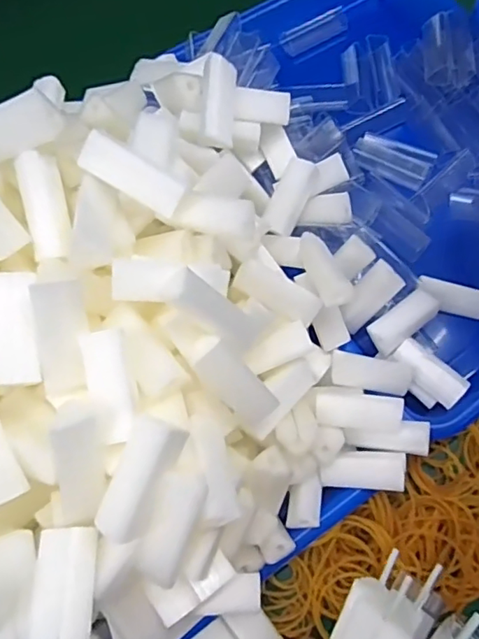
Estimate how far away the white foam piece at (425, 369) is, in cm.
32.1
